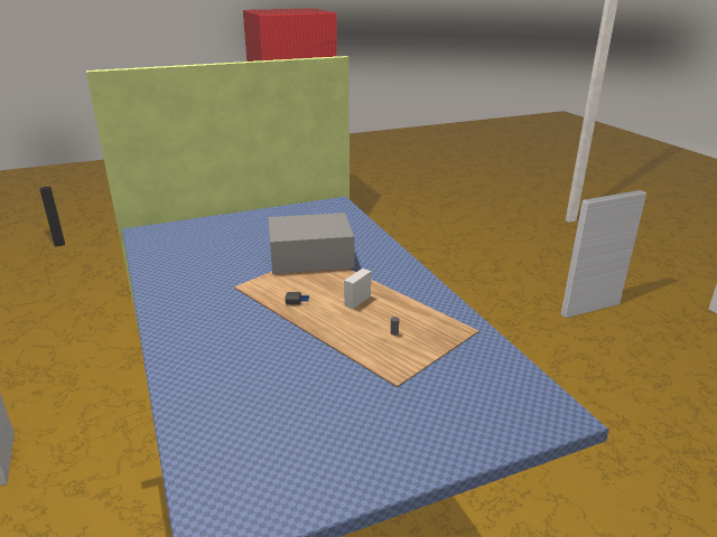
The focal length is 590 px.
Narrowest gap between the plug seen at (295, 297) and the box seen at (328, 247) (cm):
11.0
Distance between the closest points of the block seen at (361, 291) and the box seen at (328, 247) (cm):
11.3
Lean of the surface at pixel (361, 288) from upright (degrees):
0
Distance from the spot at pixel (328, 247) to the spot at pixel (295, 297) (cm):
16.7
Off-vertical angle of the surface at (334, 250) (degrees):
0
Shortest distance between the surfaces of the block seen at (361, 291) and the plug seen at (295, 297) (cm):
7.3
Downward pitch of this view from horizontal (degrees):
28
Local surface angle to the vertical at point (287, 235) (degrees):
89
